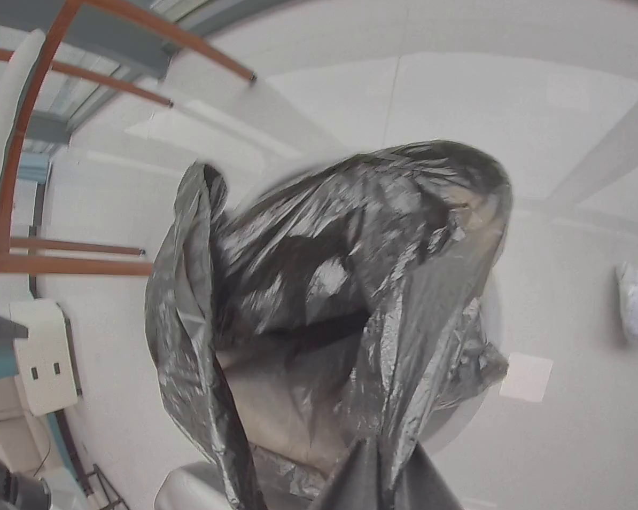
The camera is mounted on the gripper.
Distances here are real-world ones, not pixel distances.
The spot at column 589, row 417 and the spot at column 407, row 46 are 64.7 centimetres apart.
The estimated depth of the spot at column 284, row 173 from the camera is 50.8 centimetres.
The spot at column 589, row 417 sits 22.6 centimetres from the camera.
Measured from the camera, the spot at column 549, row 301 is 27.8 centimetres away.
The camera sees the spot at column 407, row 46 at a depth of 39.5 centimetres.
The camera is separated from the spot at column 620, row 378 by 20.9 centimetres.
